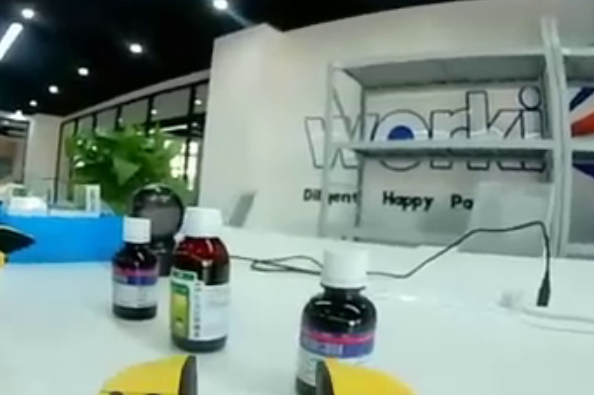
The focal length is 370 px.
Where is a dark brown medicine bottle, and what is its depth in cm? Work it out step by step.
Location: (197, 279)
Edge pixels: (171, 279), (229, 279)
Size in the image = 229 - 171 = 58 px
Physical size ~ 4.5 cm
Distance = focal length * physical size / size in the image = 370 * 4.5 / 58 = 28.7 cm
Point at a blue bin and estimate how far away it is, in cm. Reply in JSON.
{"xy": [63, 239], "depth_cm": 52.6}
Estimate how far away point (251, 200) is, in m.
2.530
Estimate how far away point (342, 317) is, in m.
0.203
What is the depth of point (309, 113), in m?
3.212
